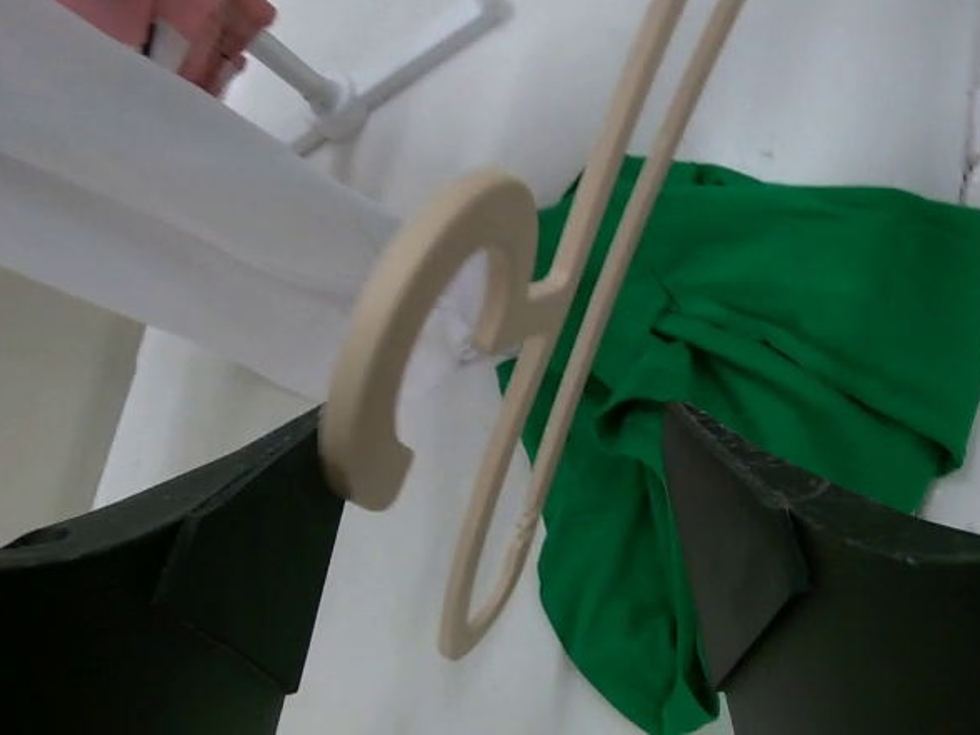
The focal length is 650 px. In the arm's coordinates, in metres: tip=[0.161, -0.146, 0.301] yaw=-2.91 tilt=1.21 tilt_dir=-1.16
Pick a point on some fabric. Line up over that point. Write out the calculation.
Fabric: pixel (817, 317)
Where the gripper would land: (721, 488)
Error right in the image: about 0.067 m
Error up in the image: about 0.089 m
Image right, in the arm's axes = (cos(yaw), sin(yaw)) = (cos(-2.91), sin(-2.91)) = (-0.973, -0.230)
Image up, in the arm's axes = (-sin(yaw), cos(yaw)) = (0.230, -0.973)
Move = error right * image right + error up * image up = 0.067 * (-0.973, -0.230) + 0.089 * (0.230, -0.973) = (-0.045, -0.102) m
Goal = tip + move = (0.161, -0.146) + (-0.045, -0.102) = (0.116, -0.248) m
Length of the move = sqrt((-0.045)^2 + (-0.102)^2) = 0.111 m
Lined up before the move (within 0.02 m)? 0.111 >= 0.02, so no
